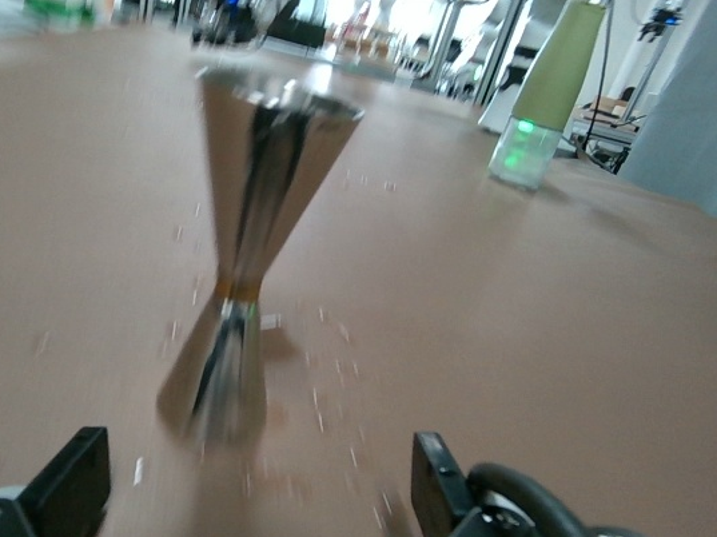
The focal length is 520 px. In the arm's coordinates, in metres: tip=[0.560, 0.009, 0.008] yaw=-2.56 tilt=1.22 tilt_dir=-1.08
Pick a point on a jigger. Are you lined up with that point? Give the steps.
Jigger: pixel (251, 242)
Going straight down, the gripper lands at: (253, 484)
Offset right in the image ≈ -0.016 m
Offset up in the image ≈ 0.023 m
Image right, in the arm's axes = (cos(yaw), sin(yaw)) = (cos(-2.56), sin(-2.56)) = (-0.836, -0.549)
Image up, in the arm's axes = (-sin(yaw), cos(yaw)) = (0.549, -0.836)
Move = offset right × image right + offset up × image up = -0.016 × (-0.836, -0.549) + 0.023 × (0.549, -0.836) = (0.026, -0.010) m
Target = tip + move = (0.560, 0.009) + (0.026, -0.010) = (0.586, -0.001) m
Distance to move = √(0.026² + (-0.010)²) = 0.028 m
Lined up (within 0.02 m)? 0.028 ≥ 0.02, so no
